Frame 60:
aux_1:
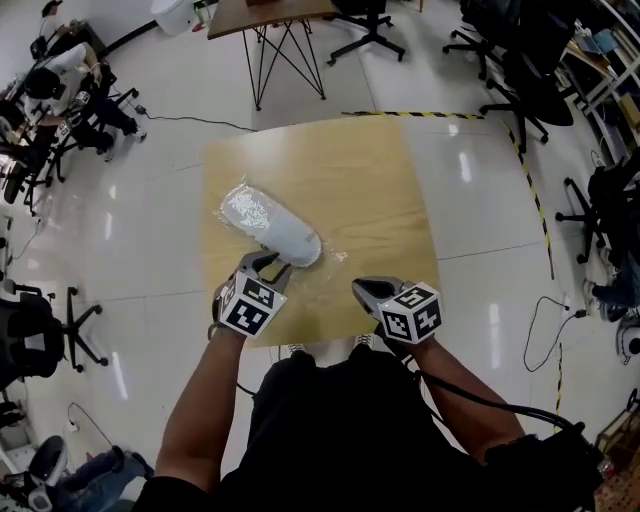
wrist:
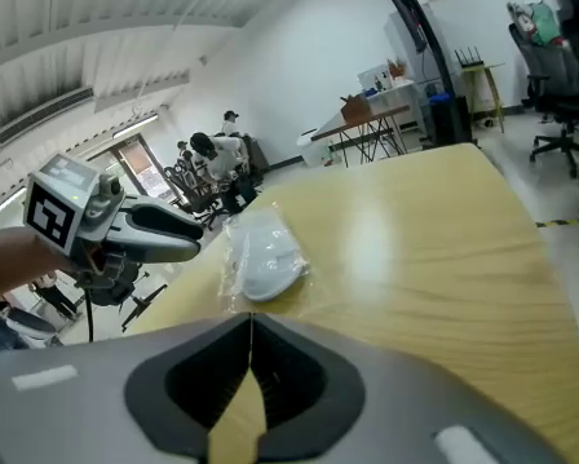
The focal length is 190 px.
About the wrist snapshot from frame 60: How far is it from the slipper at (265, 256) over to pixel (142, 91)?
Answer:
approximately 4.48 meters
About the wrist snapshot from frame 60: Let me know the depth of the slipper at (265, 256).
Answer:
approximately 0.32 meters
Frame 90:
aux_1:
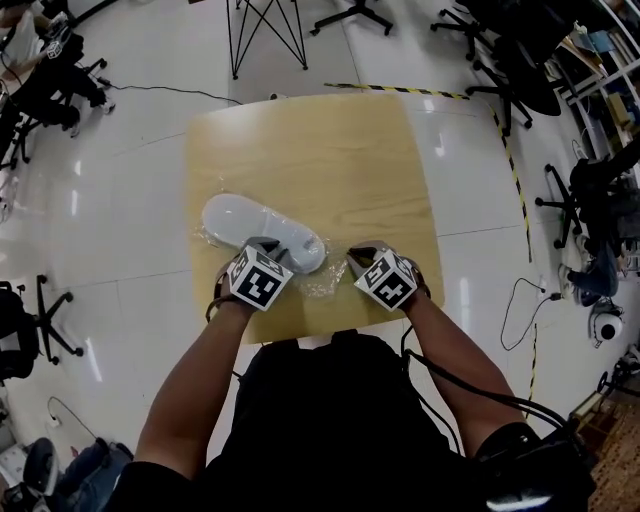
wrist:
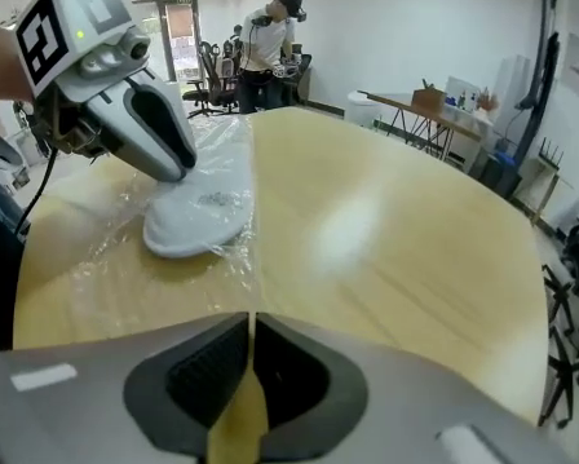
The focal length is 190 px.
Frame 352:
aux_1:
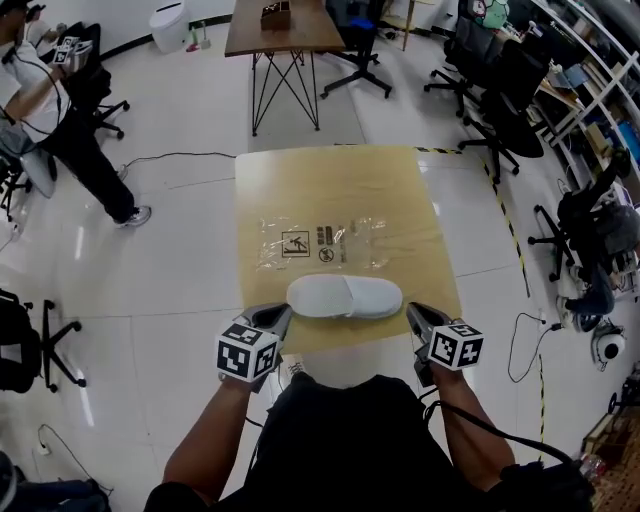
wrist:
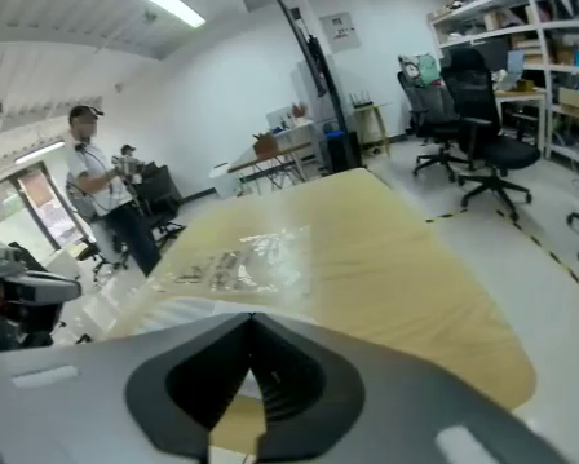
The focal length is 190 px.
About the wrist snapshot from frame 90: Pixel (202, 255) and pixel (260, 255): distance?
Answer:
approximately 0.04 meters
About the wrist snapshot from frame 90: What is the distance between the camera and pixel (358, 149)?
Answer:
approximately 0.31 meters
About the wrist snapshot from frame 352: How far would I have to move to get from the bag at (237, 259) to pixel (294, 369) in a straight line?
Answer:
approximately 0.31 meters
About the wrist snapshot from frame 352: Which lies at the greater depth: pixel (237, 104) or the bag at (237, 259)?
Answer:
pixel (237, 104)
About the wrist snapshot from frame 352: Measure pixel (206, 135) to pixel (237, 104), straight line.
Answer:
approximately 0.81 meters
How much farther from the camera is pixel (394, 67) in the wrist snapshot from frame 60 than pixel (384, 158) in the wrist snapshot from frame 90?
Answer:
1.18 meters
